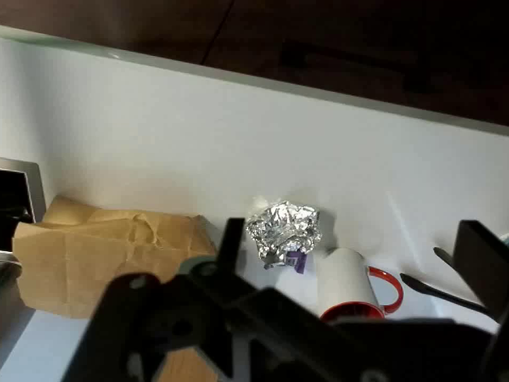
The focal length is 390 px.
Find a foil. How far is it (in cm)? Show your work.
Position in the image: (284, 229)
Edges: (257, 244), (318, 215)
Span in the image = √((318 − 257)² + (244 − 215)²) = 68 px
Actual span ≈ 9.5 cm
Depth = focal length × actual span ÷ span in the image = 390 × 9.5 ÷ 68 = 54.5 cm
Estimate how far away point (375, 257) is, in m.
0.60
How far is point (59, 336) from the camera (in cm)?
70.8
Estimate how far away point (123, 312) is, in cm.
9.5
